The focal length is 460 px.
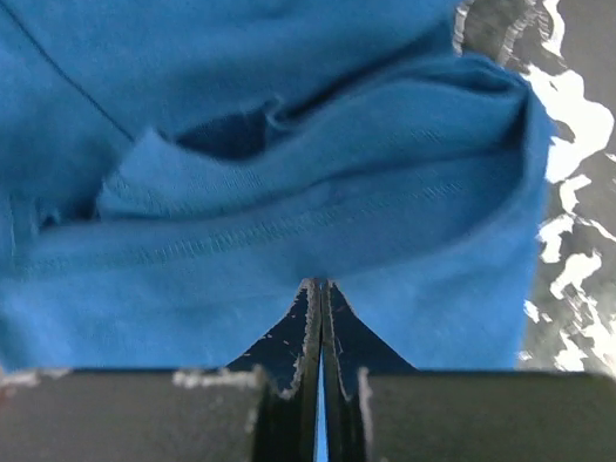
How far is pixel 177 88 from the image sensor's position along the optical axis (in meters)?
0.15

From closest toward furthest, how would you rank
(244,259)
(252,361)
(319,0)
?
(252,361), (319,0), (244,259)

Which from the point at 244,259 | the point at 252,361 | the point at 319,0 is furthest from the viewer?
the point at 244,259

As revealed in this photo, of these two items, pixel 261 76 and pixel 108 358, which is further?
pixel 108 358

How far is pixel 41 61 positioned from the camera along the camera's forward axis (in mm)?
144

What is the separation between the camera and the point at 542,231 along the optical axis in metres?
0.18

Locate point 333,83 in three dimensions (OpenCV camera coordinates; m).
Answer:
(0.008, -0.048, 0.148)

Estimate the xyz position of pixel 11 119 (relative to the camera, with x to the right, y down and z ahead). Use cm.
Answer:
(-9.7, -3.7, 15.3)

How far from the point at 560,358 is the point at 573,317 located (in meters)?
0.02

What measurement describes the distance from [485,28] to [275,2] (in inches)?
2.78

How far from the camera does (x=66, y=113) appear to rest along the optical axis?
152 mm

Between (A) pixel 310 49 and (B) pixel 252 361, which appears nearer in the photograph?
(B) pixel 252 361

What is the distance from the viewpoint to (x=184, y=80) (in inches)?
5.69

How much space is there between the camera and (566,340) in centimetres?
19.8

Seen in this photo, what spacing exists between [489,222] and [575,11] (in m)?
0.07

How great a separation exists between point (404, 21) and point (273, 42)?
4.0cm

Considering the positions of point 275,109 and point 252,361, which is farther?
point 275,109

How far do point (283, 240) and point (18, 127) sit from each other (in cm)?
9.5

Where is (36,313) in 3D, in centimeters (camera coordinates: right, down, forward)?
(-9.9, 3.0, 17.0)

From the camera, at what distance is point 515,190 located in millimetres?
148

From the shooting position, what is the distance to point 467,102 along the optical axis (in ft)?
0.46

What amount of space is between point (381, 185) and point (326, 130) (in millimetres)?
27

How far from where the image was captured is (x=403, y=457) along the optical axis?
0.099 ft
